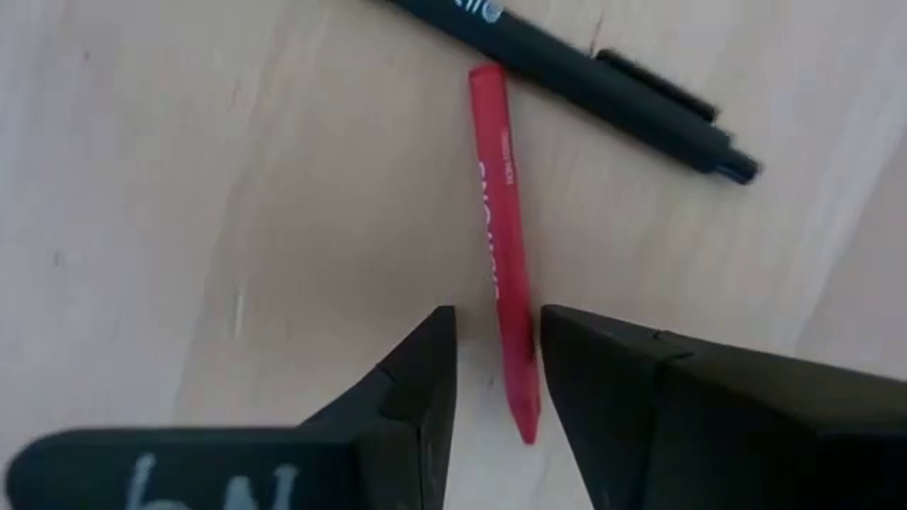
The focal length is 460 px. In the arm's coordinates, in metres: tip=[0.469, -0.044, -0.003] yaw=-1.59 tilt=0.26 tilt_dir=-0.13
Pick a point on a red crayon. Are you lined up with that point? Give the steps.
Red crayon: at (502, 242)
Where the gripper would land: (496, 329)
Offset right in the image ~ 0.000 m
Offset up in the image ~ 0.021 m
Image right, in the arm's axes = (cos(yaw), sin(yaw)) = (cos(-1.59), sin(-1.59)) = (-0.019, -1.000)
Image up, in the arm's axes = (-sin(yaw), cos(yaw)) = (1.000, -0.019)
Move = offset right * image right + offset up * image up = 0.000 * (-0.019, -1.000) + 0.021 * (1.000, -0.019) = (0.021, 0.000) m
Goal = tip + move = (0.469, -0.044) + (0.021, 0.000) = (0.490, -0.044) m
Distance to move = sqrt(0.021**2 + 0.000**2) = 0.021 m
Lined up (within 0.02 m)? 0.021 >= 0.02, so no
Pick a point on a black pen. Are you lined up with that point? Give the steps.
Black pen: at (569, 64)
Where the gripper would land: (496, 329)
Offset right in the image ~ 0.014 m
Offset up in the image ~ 0.059 m
Image right, in the arm's axes = (cos(yaw), sin(yaw)) = (cos(-1.59), sin(-1.59)) = (-0.019, -1.000)
Image up, in the arm's axes = (-sin(yaw), cos(yaw)) = (1.000, -0.019)
Move = offset right * image right + offset up * image up = 0.014 * (-0.019, -1.000) + 0.059 * (1.000, -0.019) = (0.059, -0.015) m
Goal = tip + move = (0.469, -0.044) + (0.059, -0.015) = (0.528, -0.059) m
Distance to move = sqrt(0.059**2 + (-0.015)**2) = 0.061 m
Lined up (within 0.02 m)? 0.061 >= 0.02, so no
